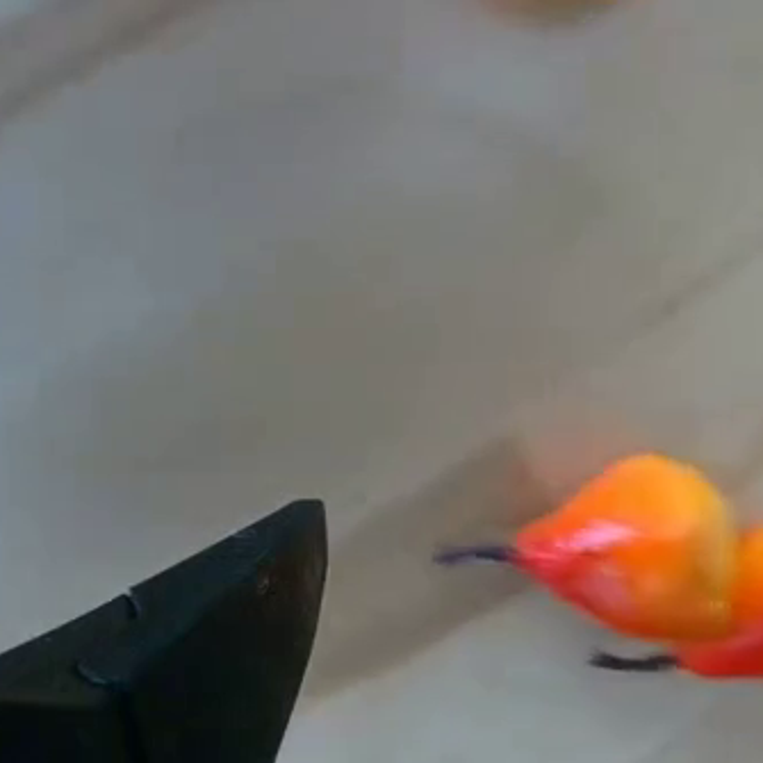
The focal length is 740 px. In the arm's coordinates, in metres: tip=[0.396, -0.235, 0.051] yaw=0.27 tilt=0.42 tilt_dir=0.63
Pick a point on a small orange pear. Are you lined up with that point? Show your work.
Small orange pear: pixel (645, 547)
Going straight down, the gripper lands at: (474, 489)
Error right in the image ≈ 0.021 m
Error up in the image ≈ -0.005 m
Image right, in the arm's axes = (cos(yaw), sin(yaw)) = (cos(0.27), sin(0.27)) = (0.964, 0.267)
Image up, in the arm's axes = (-sin(yaw), cos(yaw)) = (-0.267, 0.964)
Move = error right · image right + error up · image up = 0.021 · (0.964, 0.267) + (-0.005) · (-0.267, 0.964) = (0.022, 0.001) m
Goal = tip + move = (0.396, -0.235) + (0.022, 0.001) = (0.418, -0.234) m
Distance to move = √(0.022² + 0.001²) = 0.022 m
Lined up (within 0.02 m)? 0.022 ≥ 0.02, so no
